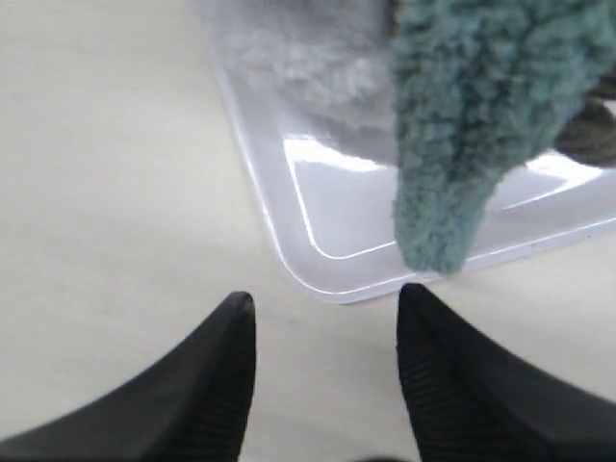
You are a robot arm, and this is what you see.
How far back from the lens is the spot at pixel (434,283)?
20.9 centimetres
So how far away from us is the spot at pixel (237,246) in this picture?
23.3 centimetres
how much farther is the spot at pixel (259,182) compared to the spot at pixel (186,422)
16.6 centimetres
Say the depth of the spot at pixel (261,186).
22.9 centimetres
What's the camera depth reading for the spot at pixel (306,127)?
22.6 centimetres
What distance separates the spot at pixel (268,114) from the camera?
23.0 centimetres
